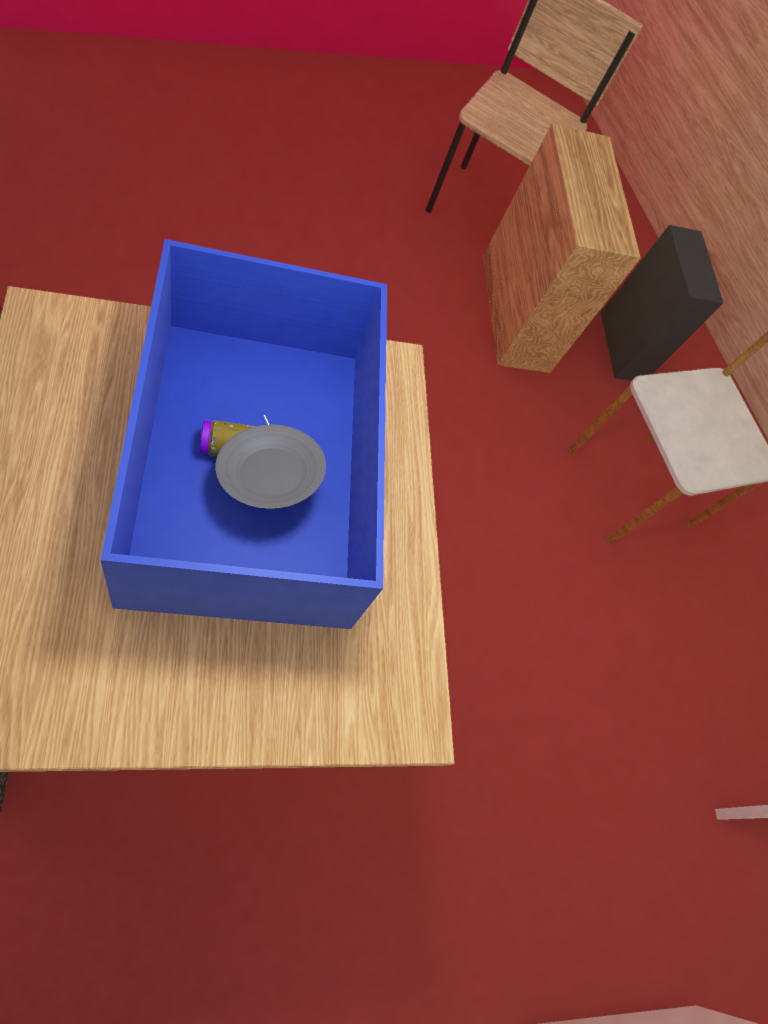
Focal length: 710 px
So how far away from us is the plate located at (x=270, y=466) in this picture?
1.26 metres
If I'm looking through this camera, how far away is the spot at pixel (x=302, y=490)?
1.22 metres
How far is the spot at pixel (x=395, y=681) from me, looking through this camera?
1.23 metres
Which object, the spot at pixel (x=148, y=614) or the spot at pixel (x=93, y=182), has more distance to the camera?
the spot at pixel (x=93, y=182)
When you look at this picture and think about how far things are from the camera, which would you say is nearer, the spot at pixel (x=180, y=610) or the spot at pixel (x=739, y=110)?
the spot at pixel (x=180, y=610)
The spot at pixel (x=739, y=110) is how far from the plate located at (x=270, y=466)?
2.86 metres
Give the depth of the spot at pixel (x=205, y=791) relative to the camera.
1.90 metres
